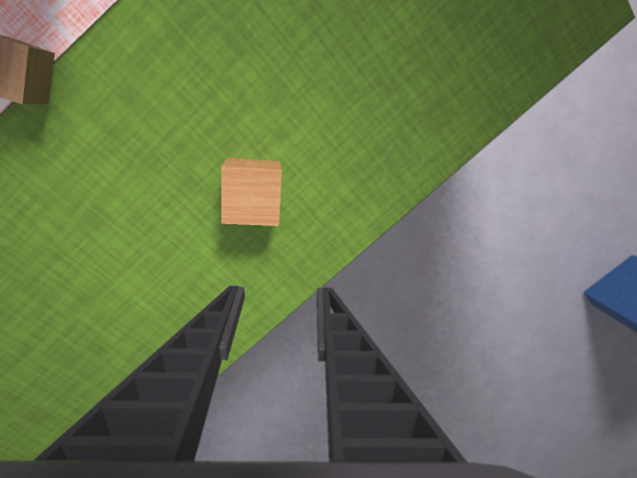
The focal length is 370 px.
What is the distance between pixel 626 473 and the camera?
1.555 m

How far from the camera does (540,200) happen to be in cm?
106.5

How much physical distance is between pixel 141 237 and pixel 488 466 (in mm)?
276

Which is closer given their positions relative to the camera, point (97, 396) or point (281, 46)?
point (281, 46)

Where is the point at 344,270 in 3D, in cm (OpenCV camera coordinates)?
(7.5, 9.0, 105.8)

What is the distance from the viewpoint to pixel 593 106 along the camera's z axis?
0.989 meters

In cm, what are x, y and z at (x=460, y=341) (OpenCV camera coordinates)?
(45.9, 33.0, 120.0)

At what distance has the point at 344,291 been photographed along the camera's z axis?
1082mm

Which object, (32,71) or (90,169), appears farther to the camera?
(90,169)

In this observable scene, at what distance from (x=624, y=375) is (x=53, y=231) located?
177.5 centimetres

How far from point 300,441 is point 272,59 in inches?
50.82

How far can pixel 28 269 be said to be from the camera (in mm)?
277

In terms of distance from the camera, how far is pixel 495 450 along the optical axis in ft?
4.592

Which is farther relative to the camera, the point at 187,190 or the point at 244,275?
the point at 244,275

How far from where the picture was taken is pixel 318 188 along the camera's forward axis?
285 mm

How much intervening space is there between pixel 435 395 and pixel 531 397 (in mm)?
374

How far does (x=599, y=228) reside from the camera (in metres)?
1.123
